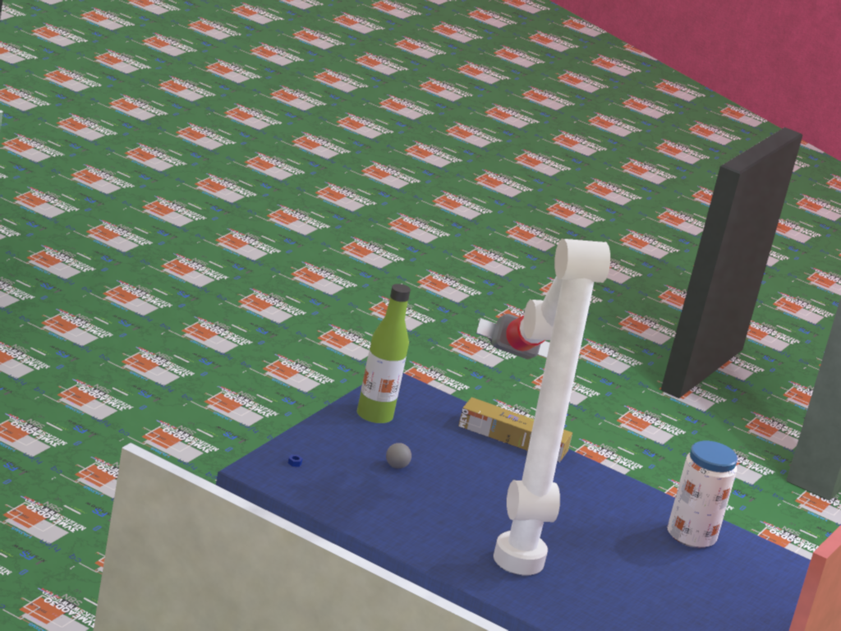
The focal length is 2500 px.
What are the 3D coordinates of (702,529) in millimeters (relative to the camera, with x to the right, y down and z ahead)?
(435, 330, 3853)

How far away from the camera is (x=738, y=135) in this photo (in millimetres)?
7265

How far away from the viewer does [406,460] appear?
3.898 metres

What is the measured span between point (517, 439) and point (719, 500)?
0.376 metres

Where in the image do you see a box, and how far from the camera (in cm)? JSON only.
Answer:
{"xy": [503, 425], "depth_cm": 404.5}

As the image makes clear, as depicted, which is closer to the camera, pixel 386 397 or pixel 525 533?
pixel 525 533

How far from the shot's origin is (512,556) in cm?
369.1

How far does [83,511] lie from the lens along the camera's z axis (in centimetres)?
480.6

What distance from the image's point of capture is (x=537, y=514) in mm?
3667

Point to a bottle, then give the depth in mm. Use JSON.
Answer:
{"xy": [386, 361], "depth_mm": 3983}

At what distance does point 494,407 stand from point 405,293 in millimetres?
270

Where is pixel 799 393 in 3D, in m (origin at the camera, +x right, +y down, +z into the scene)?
(0.886, 0.183, 5.844)

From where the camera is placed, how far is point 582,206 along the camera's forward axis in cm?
658.5

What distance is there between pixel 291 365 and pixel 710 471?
72.25 inches

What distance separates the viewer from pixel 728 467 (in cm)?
381.4

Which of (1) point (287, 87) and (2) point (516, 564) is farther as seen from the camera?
(1) point (287, 87)

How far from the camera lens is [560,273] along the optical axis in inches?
139.51

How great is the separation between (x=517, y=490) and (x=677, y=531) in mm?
339

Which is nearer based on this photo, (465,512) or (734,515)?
(465,512)
